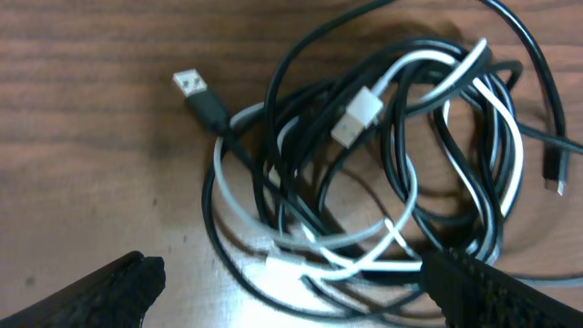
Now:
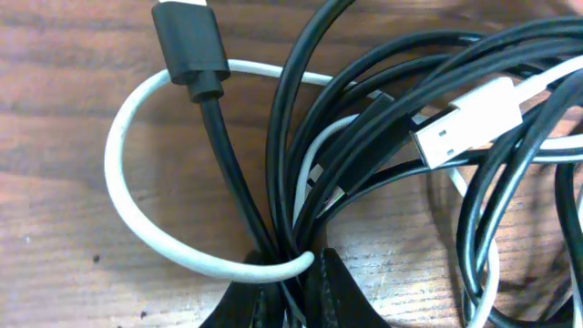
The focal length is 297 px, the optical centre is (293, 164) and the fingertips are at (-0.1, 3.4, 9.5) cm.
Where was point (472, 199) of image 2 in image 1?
[384, 146]
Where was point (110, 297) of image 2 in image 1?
[164, 227]
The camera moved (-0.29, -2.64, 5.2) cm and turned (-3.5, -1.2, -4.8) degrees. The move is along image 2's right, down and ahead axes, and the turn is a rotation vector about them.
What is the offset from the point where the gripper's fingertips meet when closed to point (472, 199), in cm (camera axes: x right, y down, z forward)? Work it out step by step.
In image 1: (384, 146)
Lens distortion: small
Corrected for the turn = (384, 146) rotated by (3.5, 1.2, 4.8) degrees = (393, 136)
Parallax in x = 393 - 472 = -79 px
Pixels from centre = 393 - 293 = 100 px
Depth = (focal length * move right - pixels from centre * move ahead) / parallax = (297 * (-0.29) - 100 * 5.2) / (-79) = (-86.13 - 520) / (-79) = -606.13 / (-79) = 7.7 cm
Right of the camera = (x - centre x) * depth / focal length = (472 - 293) * 7.7 / 297 = 4.6 cm
Down from the camera = (y - centre y) * depth / focal length = (199 - 164) * 7.7 / 297 = 0.9 cm
Offset = (right, down, depth) - fingertips = (4.6, 0.9, 7.7) - (-0.1, 3.4, 9.5) = (4.7, -2.5, -1.8) cm
Between the fingers? no
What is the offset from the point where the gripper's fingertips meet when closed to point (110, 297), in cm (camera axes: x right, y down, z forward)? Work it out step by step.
In image 1: (164, 227)
Lens distortion: small
Corrected for the turn = (164, 227) rotated by (3.5, 1.2, 4.8) degrees = (169, 197)
Parallax in y = 197 - 297 = -100 px
Pixels from centre = 197 - 164 = 33 px
Depth = (focal length * move down - pixels from centre * move ahead) / parallax = (297 * (-2.64) - 33 * 5.2) / (-100) = (-784.08 - 171.6) / (-100) = -955.68 / (-100) = 9.6 cm
Right of the camera = (x - centre x) * depth / focal length = (110 - 293) * 9.6 / 297 = -5.9 cm
Down from the camera = (y - centre y) * depth / focal length = (297 - 164) * 9.6 / 297 = 4.3 cm
Offset = (right, down, depth) - fingertips = (-5.9, 4.3, 9.6) - (-0.1, 3.4, 9.5) = (-5.8, 0.9, 0.1) cm
Between the fingers? no
